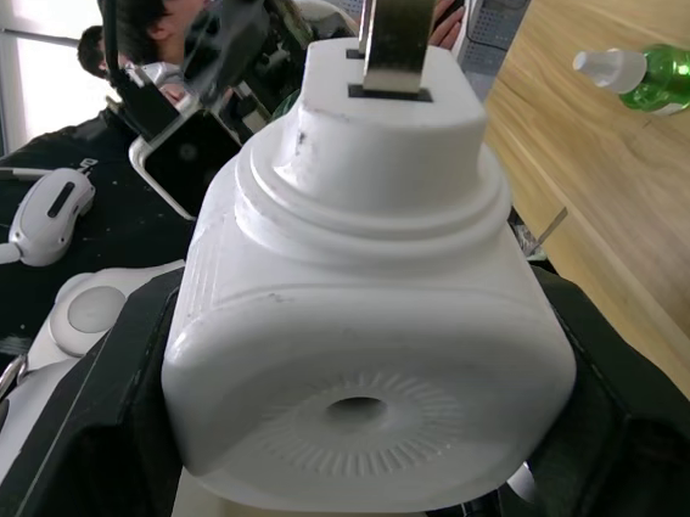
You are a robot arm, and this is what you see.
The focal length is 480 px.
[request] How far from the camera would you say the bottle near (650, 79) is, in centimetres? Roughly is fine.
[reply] 33 cm
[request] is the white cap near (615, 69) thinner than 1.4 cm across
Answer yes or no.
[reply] no
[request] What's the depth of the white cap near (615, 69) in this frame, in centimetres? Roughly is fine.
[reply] 34 cm
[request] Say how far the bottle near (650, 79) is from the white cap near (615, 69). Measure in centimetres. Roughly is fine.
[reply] 3 cm
